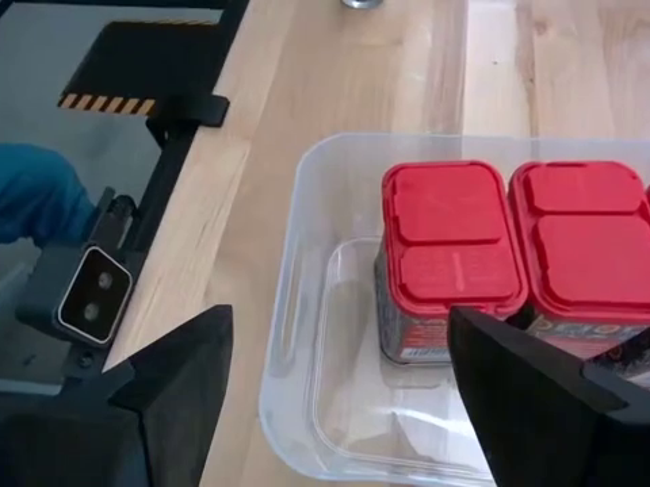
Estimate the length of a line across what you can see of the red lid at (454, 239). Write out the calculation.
True size ~ 4.6 cm
Opposite edges: (385, 243), (512, 237)
Apparent size = sqrt((512 - 385)**2 + (243 - 237)**2) = 127 px
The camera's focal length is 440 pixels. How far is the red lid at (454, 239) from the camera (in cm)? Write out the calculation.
Distance from the camera = focal length * true size / apparent size = 440 * 4.6 / 127 = 15.9 cm
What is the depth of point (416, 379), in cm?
22.2
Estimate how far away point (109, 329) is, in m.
0.241
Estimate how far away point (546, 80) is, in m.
0.304
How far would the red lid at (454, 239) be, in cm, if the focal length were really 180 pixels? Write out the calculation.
Distance from the camera = focal length * true size / apparent size = 180 * 4.6 / 127 = 6.5 cm
